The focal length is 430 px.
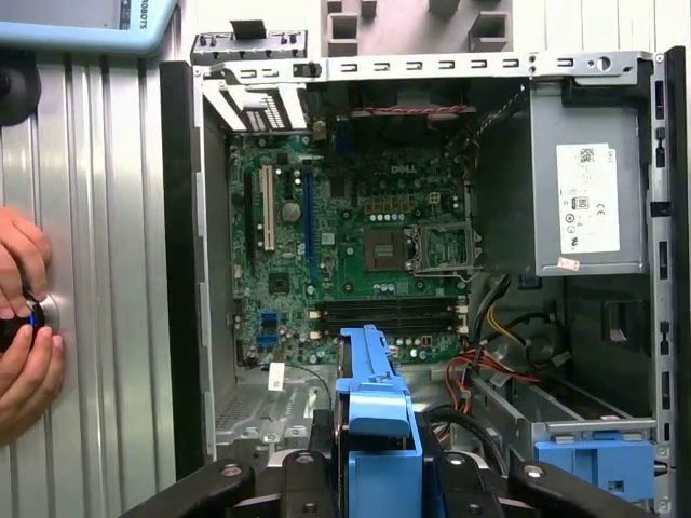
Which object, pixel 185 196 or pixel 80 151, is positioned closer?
pixel 185 196

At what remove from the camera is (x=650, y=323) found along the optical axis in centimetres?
29.9

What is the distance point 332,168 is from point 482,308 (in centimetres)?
21.1

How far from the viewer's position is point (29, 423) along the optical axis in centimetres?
44.8

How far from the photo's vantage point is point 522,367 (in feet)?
1.489

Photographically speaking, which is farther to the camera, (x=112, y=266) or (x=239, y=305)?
(x=112, y=266)

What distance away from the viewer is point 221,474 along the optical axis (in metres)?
0.101

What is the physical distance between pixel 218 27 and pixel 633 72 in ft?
1.303

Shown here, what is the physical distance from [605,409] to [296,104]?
0.348 m

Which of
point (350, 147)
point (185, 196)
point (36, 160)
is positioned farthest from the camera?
point (36, 160)

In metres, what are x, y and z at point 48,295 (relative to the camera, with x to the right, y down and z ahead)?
(-0.321, 0.033, 0.456)

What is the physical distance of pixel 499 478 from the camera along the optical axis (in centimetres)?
11.0

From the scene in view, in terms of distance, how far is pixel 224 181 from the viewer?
0.429m

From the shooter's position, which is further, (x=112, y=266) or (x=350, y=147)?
(x=112, y=266)

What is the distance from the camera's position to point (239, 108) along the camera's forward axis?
364mm

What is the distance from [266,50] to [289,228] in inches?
6.81

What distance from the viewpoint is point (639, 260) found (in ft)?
0.999

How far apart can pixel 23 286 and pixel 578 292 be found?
57.0 cm

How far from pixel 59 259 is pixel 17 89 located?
0.606 feet

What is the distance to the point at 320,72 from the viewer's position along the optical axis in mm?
287

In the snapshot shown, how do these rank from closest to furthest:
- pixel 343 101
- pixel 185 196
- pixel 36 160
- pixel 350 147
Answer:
1. pixel 185 196
2. pixel 343 101
3. pixel 350 147
4. pixel 36 160

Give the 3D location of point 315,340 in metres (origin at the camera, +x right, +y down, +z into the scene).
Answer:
(-0.031, 0.079, 0.443)

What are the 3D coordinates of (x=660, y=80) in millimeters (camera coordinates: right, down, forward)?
(219, -128, 294)
